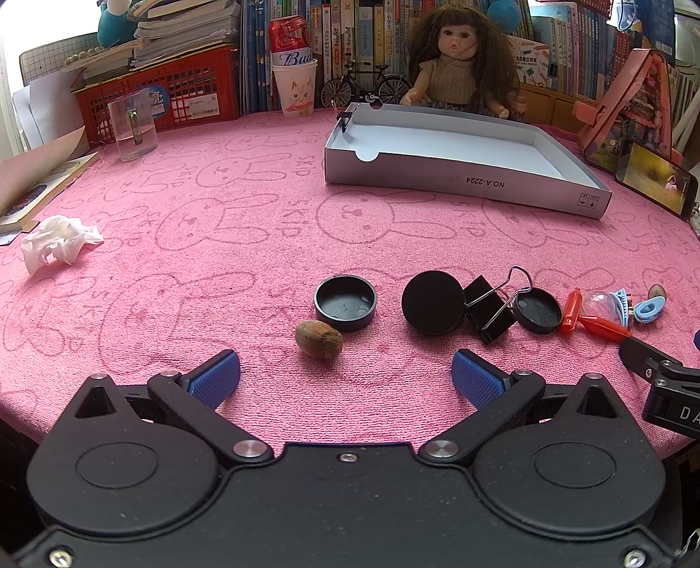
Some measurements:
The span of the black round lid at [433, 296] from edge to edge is 0.033 meters.
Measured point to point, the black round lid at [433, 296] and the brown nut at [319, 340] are 0.062 meters apart.
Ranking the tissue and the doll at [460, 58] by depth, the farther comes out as the doll.
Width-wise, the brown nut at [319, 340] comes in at 0.023 meters.
